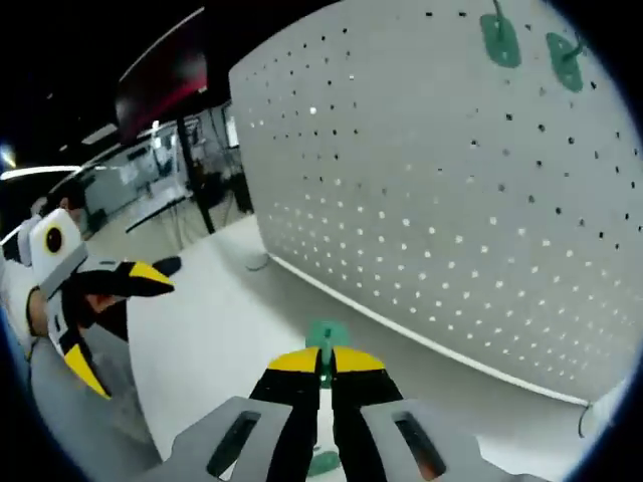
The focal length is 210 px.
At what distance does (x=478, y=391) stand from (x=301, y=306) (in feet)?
0.910

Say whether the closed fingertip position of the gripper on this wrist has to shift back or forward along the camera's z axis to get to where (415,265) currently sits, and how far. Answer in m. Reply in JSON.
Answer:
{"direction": "forward", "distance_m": 0.068}

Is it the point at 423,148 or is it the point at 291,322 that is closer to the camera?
the point at 423,148

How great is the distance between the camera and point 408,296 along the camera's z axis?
0.724 feet

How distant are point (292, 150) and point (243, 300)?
0.248 metres

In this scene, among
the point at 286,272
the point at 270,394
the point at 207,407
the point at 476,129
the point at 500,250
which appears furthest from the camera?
the point at 286,272

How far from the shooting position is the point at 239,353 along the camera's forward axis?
246 millimetres

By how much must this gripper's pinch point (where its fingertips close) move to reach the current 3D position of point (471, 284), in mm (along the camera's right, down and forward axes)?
(121, -22, 30)

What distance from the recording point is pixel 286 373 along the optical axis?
0.075 metres

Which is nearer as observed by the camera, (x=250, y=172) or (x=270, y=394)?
(x=270, y=394)

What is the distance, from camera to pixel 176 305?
325 millimetres

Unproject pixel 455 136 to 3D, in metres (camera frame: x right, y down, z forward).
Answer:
(0.092, -0.079, 0.114)

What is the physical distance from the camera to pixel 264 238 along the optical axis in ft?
1.350

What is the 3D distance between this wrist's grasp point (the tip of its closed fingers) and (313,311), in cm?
18.1

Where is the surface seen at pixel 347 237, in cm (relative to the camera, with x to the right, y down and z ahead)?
(2.5, -1.2, 24.6)

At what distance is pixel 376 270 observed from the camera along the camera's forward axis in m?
0.238

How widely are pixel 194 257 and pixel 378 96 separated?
0.514 metres

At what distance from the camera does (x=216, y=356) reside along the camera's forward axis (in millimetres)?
240

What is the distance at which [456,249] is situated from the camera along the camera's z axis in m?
0.156

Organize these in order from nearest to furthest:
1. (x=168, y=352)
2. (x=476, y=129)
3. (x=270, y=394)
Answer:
(x=270, y=394), (x=476, y=129), (x=168, y=352)

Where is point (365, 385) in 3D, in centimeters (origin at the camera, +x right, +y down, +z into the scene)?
(1.5, 5.1, 6.7)

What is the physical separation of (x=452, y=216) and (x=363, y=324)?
189mm

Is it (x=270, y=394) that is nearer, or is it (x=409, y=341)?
(x=270, y=394)

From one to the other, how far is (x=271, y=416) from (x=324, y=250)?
9.74 inches

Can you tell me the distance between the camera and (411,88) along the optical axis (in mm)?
115

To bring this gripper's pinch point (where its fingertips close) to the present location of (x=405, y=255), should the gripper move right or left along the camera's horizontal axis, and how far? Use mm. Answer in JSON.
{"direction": "right", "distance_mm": 68}

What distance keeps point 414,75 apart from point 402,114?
0.035 meters
